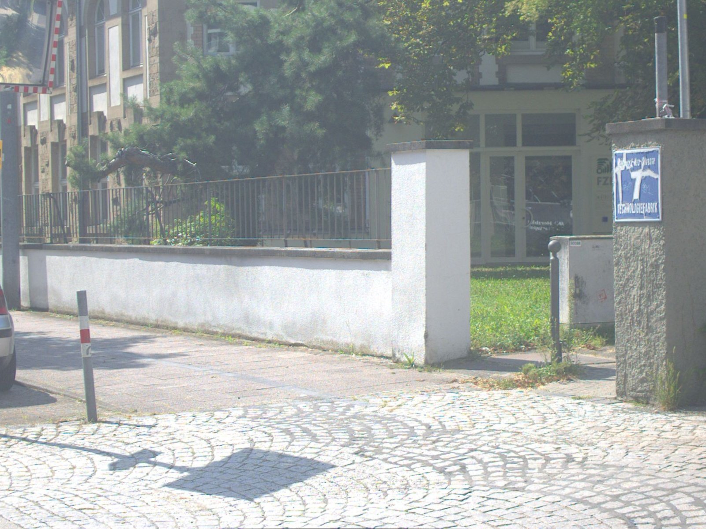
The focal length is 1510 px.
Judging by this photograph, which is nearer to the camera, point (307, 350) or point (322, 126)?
point (307, 350)

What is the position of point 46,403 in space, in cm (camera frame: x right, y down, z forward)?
(-243, 110, 1197)

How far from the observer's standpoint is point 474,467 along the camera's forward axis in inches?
338

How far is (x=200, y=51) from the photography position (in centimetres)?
2742

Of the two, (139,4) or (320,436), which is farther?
(139,4)

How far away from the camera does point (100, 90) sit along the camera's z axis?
126ft

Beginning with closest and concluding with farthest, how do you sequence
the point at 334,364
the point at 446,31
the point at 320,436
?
the point at 320,436 < the point at 334,364 < the point at 446,31

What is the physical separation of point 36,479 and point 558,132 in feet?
89.2

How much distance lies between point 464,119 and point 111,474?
19.1 meters

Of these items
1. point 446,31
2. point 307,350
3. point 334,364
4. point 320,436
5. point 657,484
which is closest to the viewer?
point 657,484

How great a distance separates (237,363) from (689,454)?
625 centimetres

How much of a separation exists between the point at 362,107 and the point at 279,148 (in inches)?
65.4

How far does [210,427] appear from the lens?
10.4m

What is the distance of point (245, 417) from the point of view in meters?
10.7

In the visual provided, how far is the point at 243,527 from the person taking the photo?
7.47 meters

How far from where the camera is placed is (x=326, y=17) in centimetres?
2663

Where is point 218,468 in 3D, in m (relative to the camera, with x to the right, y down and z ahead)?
(-0.80, 1.21, 9.03)

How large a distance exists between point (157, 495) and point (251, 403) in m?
3.07

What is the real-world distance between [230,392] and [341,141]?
14.8 m

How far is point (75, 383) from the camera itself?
13.0 m

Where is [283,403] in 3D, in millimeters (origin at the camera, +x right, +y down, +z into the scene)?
(-534, 1053, 11535)

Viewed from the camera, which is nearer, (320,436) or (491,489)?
(491,489)

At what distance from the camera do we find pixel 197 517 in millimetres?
7808
